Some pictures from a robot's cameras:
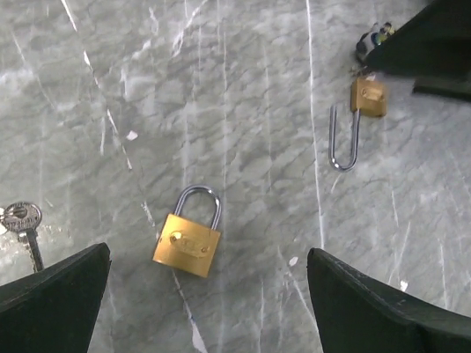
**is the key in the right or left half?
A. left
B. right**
A.

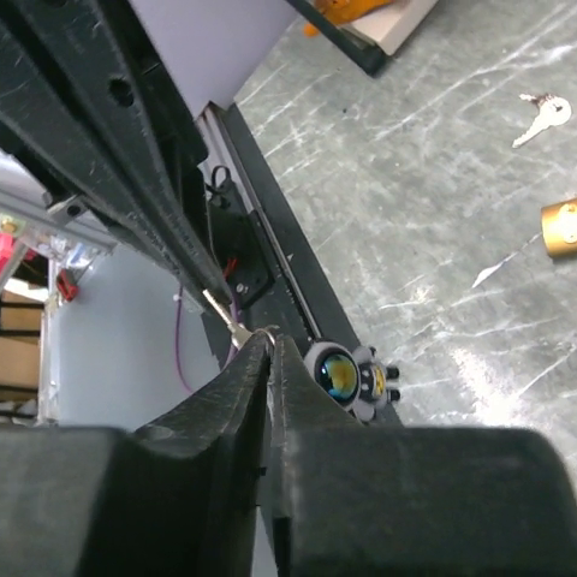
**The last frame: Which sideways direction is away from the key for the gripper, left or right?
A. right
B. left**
B.

